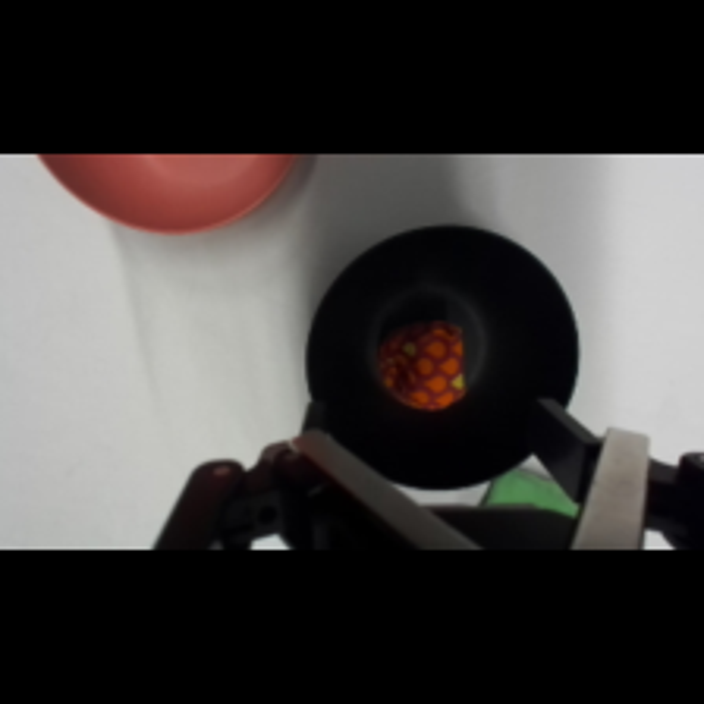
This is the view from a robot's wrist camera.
For this image, determine the depth of the black bowl seen at 350,315. Measure in cm. -> 27.7 cm
For this image, determine the depth of the pink-red bowl seen at 174,187. Measure in cm. -> 27.9 cm
For this image, determine the depth of the red ball seen at 422,363. Measure in cm. -> 28.1 cm
